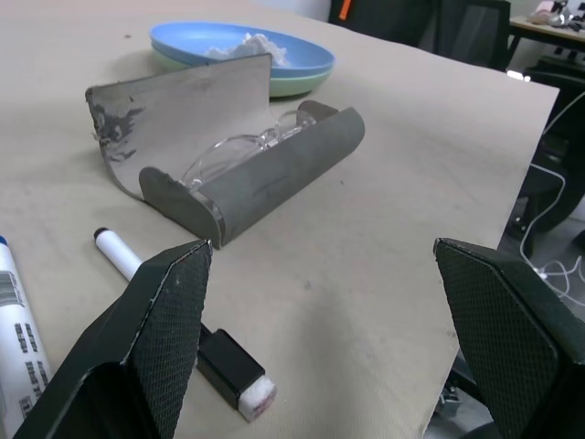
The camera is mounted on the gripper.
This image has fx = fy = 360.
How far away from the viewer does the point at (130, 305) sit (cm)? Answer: Around 6.5 cm.
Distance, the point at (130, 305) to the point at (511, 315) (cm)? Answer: Just about 7.1 cm.
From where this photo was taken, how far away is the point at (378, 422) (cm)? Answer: Depth: 11.6 cm.
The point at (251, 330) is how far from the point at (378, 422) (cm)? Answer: They're about 5.4 cm apart.
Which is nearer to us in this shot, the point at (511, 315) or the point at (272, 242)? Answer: Pretty sure it's the point at (511, 315).
